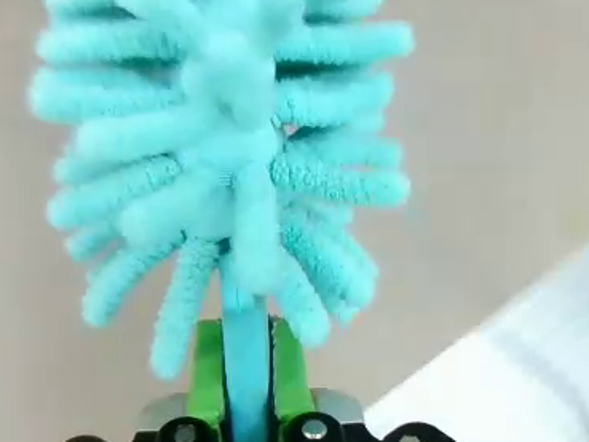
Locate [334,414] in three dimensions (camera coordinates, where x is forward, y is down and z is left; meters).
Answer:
(0.116, 0.040, -0.009)

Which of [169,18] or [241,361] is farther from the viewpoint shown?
[241,361]

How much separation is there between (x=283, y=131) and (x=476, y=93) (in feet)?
1.199

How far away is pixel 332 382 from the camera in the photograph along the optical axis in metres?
0.421

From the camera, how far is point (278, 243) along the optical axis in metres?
0.104

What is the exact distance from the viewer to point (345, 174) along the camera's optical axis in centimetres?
11.2

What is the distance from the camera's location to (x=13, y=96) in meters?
0.359

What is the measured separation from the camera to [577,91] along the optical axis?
0.453m

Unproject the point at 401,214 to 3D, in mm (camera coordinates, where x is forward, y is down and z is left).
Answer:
(424, -5, -79)

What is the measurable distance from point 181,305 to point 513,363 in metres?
0.594

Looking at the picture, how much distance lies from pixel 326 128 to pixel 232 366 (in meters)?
0.053

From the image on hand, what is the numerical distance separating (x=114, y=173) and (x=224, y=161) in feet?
0.066

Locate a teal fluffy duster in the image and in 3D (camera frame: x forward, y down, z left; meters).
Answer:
(229, 67), at (0.091, -0.025, 0.010)

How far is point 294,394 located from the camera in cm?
11.8

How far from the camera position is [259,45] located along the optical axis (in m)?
0.093

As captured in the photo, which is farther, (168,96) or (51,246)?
(51,246)

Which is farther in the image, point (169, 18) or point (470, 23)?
point (470, 23)

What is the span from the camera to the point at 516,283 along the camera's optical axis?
0.451m
